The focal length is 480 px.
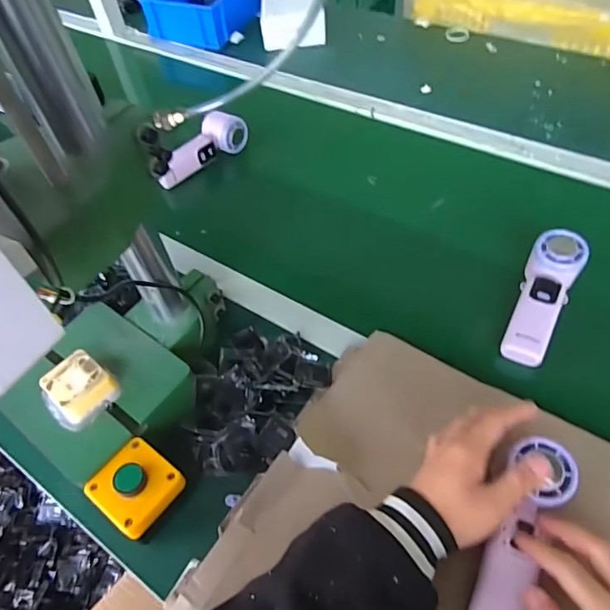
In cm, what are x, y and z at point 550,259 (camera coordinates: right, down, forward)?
(28.1, -5.0, 56.3)

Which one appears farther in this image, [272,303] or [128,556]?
[272,303]

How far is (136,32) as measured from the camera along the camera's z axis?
1.089m

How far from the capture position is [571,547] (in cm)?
36.4

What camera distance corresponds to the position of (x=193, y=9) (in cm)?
96.3

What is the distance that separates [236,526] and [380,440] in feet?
0.532

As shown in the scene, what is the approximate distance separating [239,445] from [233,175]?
1.619 ft

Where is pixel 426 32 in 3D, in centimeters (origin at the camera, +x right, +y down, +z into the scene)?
(24.1, -54.1, 99.0)

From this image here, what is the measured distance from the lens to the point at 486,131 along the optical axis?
31.01 inches

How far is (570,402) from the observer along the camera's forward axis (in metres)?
0.803

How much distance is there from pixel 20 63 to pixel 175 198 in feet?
1.594

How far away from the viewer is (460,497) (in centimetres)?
37.2

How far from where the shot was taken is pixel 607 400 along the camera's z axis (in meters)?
0.770

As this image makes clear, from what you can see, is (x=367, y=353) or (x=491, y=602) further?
(x=367, y=353)

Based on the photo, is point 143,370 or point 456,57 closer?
point 143,370

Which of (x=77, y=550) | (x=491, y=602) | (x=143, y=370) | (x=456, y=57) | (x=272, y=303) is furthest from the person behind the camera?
(x=456, y=57)

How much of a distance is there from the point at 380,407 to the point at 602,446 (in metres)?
0.215

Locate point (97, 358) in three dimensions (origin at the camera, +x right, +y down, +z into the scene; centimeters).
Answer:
(-22.2, 5.8, 50.6)

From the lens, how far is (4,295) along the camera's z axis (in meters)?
0.214

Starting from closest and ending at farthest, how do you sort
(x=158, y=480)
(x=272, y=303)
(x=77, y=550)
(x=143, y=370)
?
(x=158, y=480)
(x=143, y=370)
(x=272, y=303)
(x=77, y=550)

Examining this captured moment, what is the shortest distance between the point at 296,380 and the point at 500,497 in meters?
0.234

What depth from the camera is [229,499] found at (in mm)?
461

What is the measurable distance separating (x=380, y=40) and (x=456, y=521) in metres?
0.930
